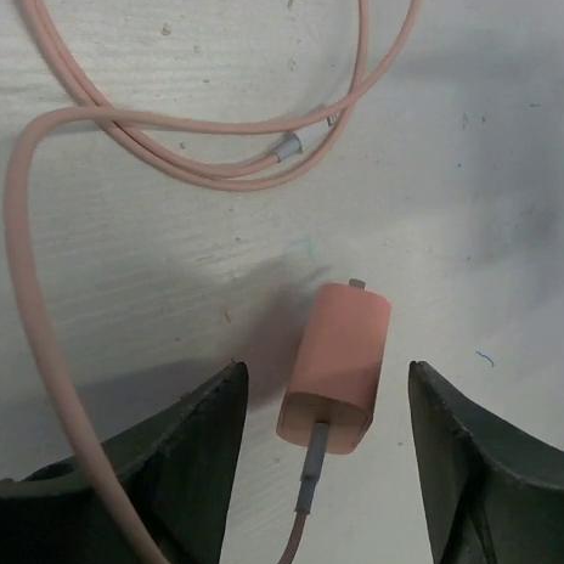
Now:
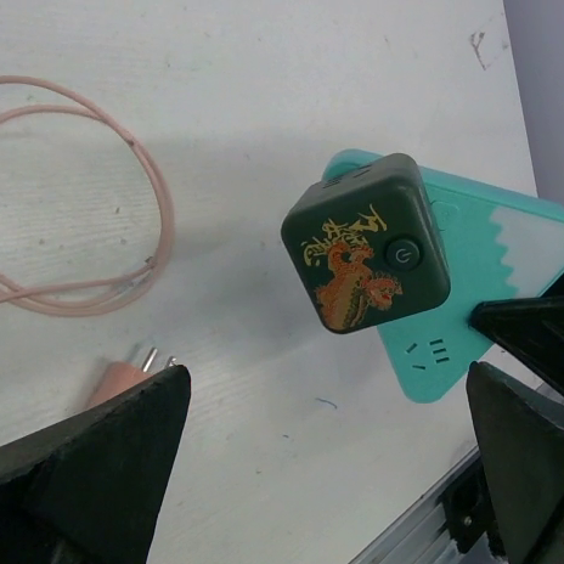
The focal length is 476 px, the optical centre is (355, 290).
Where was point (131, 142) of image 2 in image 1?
out of view
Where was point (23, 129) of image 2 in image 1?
out of view
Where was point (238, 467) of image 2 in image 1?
[385, 439]
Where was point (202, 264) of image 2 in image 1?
[392, 132]
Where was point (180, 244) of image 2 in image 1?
[369, 91]
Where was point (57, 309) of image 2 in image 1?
[181, 168]
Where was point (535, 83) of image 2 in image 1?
out of view
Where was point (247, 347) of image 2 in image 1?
[423, 272]
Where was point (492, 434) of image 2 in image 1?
on the gripper
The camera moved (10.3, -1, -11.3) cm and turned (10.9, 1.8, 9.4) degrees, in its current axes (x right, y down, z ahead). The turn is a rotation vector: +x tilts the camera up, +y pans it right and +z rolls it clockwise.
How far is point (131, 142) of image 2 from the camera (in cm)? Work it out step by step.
In image 1: out of view, so can't triangulate
Estimated depth ~ 28.6 cm
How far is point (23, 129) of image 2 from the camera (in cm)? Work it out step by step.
In image 1: out of view, so can't triangulate
Estimated depth ~ 24.8 cm
